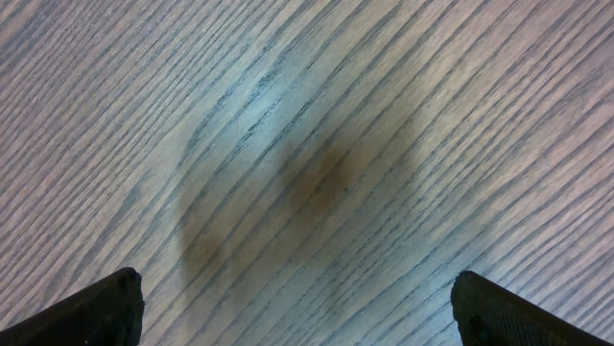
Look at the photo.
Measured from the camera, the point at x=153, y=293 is 15.4cm away.
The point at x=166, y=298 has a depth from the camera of 15.4cm.
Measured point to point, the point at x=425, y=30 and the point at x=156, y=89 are 12.6cm apart.
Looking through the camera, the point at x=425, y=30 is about 14.0cm away.
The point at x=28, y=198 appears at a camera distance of 14.9cm.
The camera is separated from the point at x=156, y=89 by 14.4cm.
